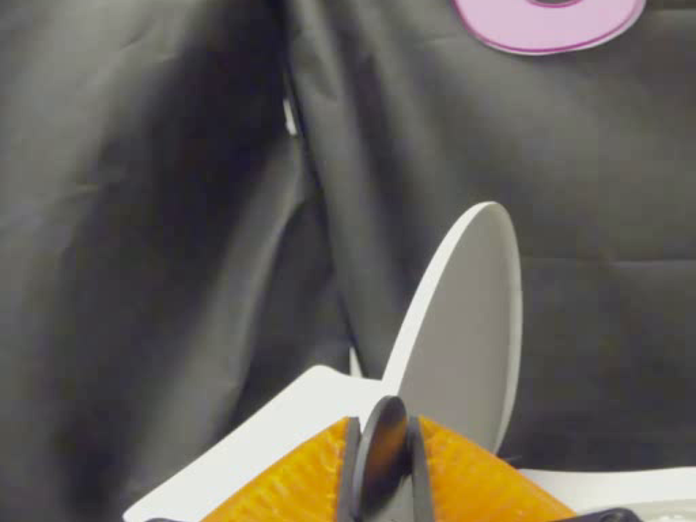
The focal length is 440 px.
Q1. From where this photo was taken, how far away is the black cloth wall at pixel (x=27, y=133)?
A1. 36.9cm.

Q2. From where this photo was taken, how far away is the point at (x=352, y=263)?
A2. 63.1cm.

Q3. From where this photo was taken, how far away is the point at (x=72, y=426)?
A3. 33.9cm.

Q4. From where this photo was taken, how far away is the point at (x=624, y=31)?
A4. 40.5cm.

